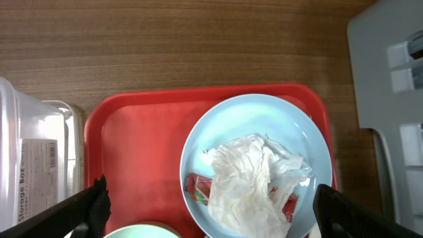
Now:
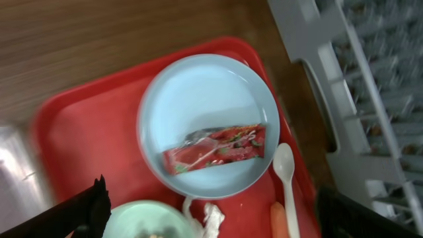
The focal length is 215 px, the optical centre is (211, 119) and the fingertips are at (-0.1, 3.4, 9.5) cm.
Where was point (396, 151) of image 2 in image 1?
out of view
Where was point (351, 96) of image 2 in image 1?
out of view
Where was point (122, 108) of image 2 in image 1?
[173, 124]
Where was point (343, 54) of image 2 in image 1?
out of view
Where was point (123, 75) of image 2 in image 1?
[183, 93]
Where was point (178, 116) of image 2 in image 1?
[220, 147]
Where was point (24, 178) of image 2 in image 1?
[65, 161]
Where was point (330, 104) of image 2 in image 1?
[400, 191]
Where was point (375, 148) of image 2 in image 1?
out of view
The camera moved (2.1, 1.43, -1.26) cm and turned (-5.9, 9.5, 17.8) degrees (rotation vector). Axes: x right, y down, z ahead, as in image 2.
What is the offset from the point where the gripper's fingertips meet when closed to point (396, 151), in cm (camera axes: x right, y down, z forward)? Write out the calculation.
In image 1: out of view, so can't triangulate
Estimated depth ≈ 24.3 cm
Right of the camera ≈ 21.2 cm
Down from the camera ≈ 3.7 cm
Offset = (right, down, depth) − fingertips = (21.2, 3.7, 24.3) − (-0.1, 3.4, 9.5) = (21.3, 0.3, 14.8) cm
Would the fingertips close on that exact spot? no
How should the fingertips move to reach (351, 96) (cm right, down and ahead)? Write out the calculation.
In image 1: out of view, so can't triangulate
Estimated depth ≈ 27.1 cm
Right of the camera ≈ 17.9 cm
Down from the camera ≈ -3.0 cm
Offset = (right, down, depth) − fingertips = (17.9, -3.0, 27.1) − (-0.1, 3.4, 9.5) = (18.0, -6.4, 17.6) cm
Would the fingertips close on that exact spot? no
